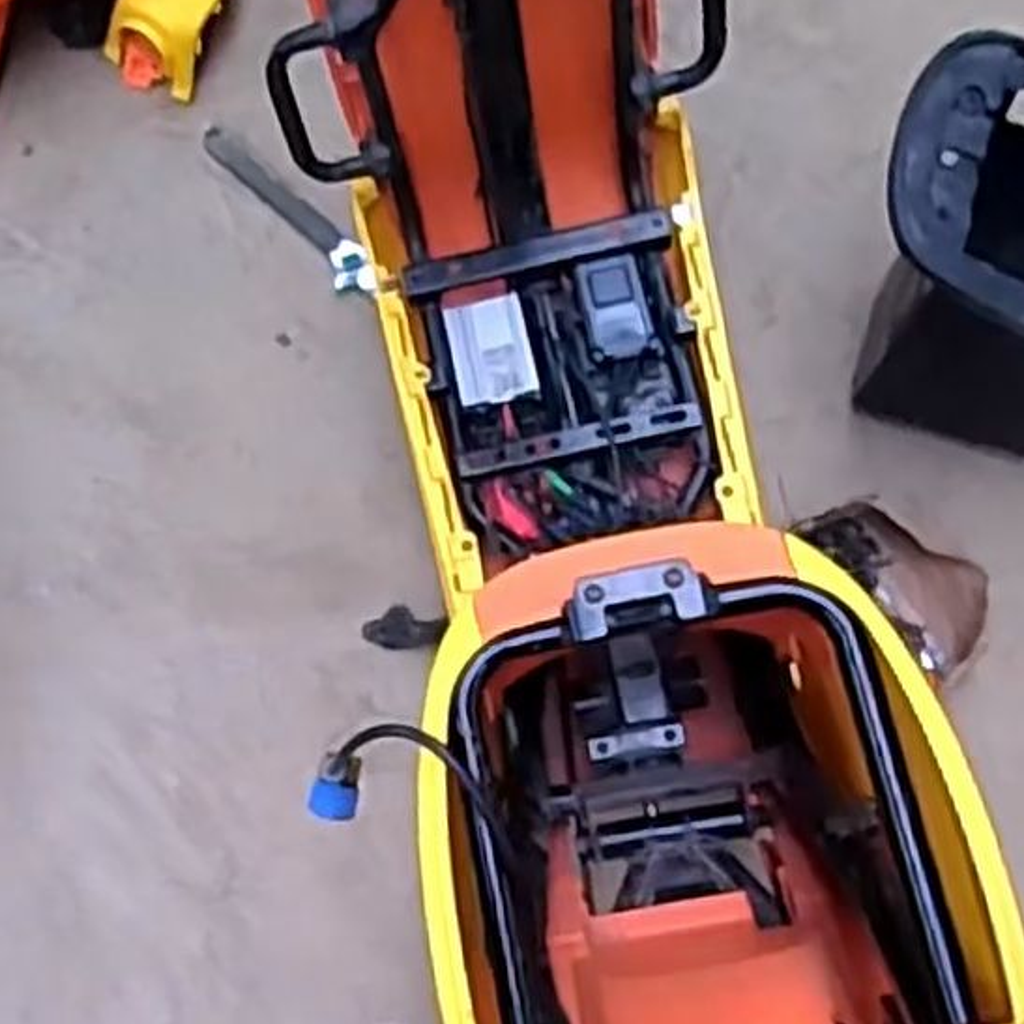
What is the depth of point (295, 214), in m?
1.407
